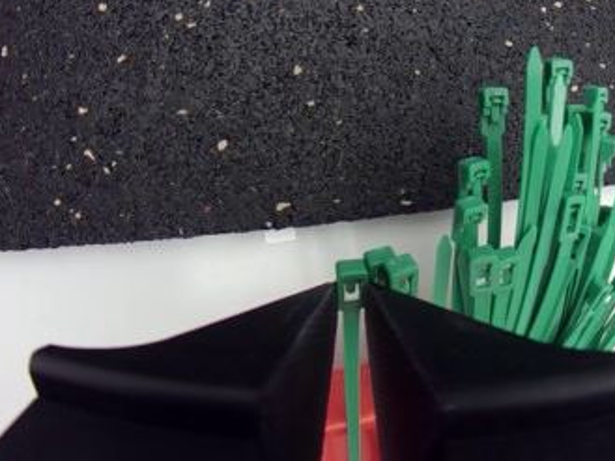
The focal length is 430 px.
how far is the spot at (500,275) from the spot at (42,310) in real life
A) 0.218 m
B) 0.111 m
A) 0.218 m
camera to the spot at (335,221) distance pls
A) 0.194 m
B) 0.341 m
A) 0.194 m
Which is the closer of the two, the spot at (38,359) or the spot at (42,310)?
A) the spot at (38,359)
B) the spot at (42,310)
A) the spot at (38,359)
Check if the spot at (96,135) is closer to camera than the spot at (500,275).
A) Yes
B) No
B) No
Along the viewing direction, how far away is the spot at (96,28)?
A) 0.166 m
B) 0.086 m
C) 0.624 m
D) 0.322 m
A) 0.166 m
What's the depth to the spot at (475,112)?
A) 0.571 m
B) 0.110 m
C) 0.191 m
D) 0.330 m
C) 0.191 m
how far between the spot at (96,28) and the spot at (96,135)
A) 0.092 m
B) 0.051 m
B) 0.051 m
